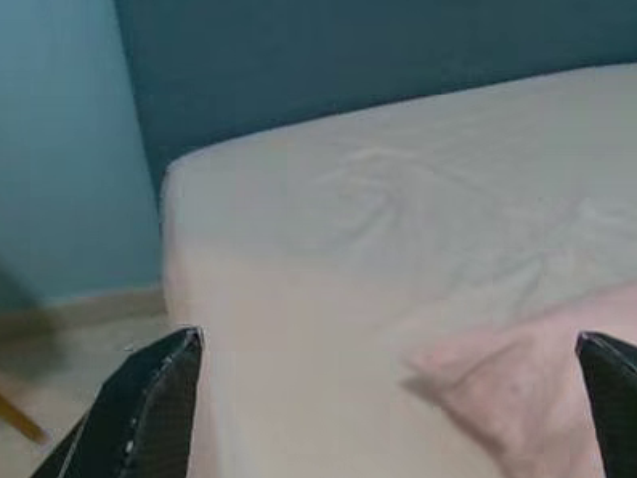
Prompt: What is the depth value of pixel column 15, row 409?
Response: 106.3 cm

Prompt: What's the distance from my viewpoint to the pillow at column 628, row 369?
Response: 9.6 cm

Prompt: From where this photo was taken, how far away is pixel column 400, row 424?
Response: 54.7 cm

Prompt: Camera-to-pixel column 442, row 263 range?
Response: 72.6 cm

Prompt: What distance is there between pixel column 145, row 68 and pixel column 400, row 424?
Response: 63.3 cm

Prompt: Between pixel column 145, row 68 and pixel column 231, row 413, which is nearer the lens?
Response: Pixel column 231, row 413

